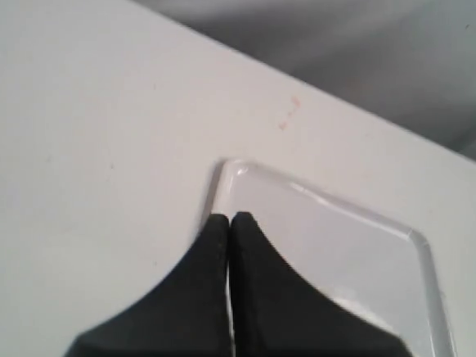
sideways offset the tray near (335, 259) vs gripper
11.1 cm to the right

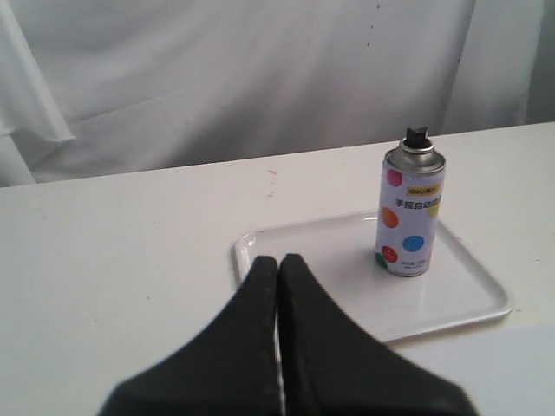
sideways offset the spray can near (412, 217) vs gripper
13.7 cm to the right

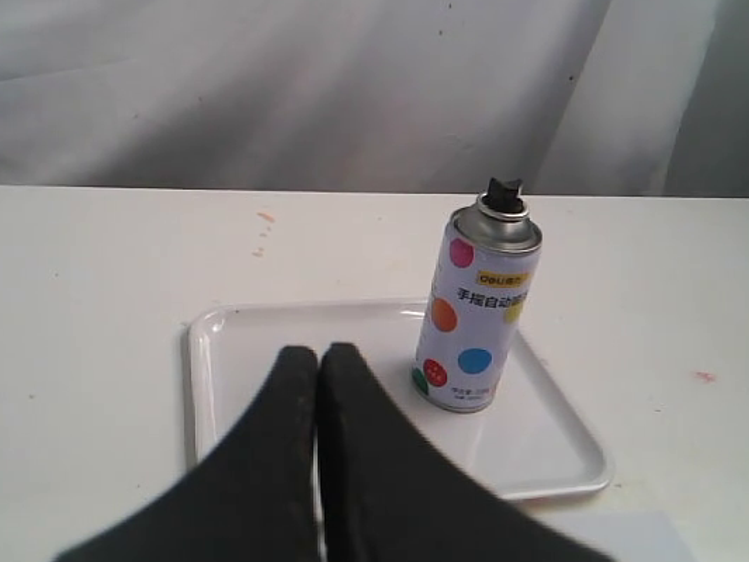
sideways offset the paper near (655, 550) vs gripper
19.6 cm to the right

